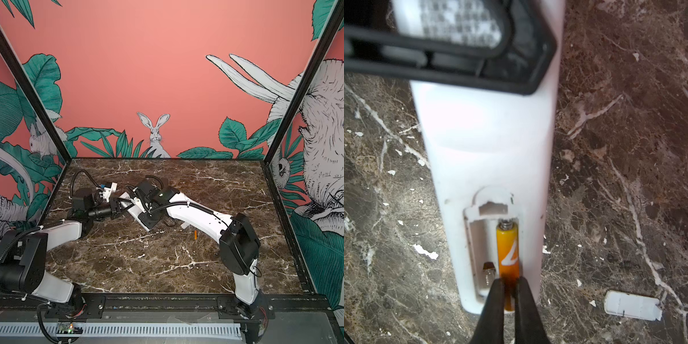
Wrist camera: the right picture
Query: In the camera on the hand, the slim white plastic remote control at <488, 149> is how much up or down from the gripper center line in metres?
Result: Up by 0.067 metres.
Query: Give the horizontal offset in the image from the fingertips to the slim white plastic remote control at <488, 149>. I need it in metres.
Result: Left by 0.005 metres.
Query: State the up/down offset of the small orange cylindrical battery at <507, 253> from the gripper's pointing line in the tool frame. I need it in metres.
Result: Up by 0.023 metres.
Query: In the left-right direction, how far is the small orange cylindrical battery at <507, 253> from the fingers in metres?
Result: Right by 0.001 metres.
